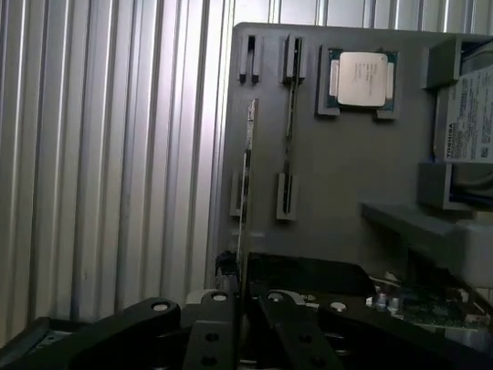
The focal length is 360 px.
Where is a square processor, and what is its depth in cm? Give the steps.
Location: (360, 73)
Edge pixels: (331, 78), (387, 80)
Size in pixels = √((387 − 331)² + (80 − 78)²) = 56 px
Physical size ≈ 4.3 cm
Distance = focal length × physical size / size in pixels = 360 × 4.3 / 56 = 27.6 cm
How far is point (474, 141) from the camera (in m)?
0.232
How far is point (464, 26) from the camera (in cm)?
29.5
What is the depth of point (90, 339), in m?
0.083
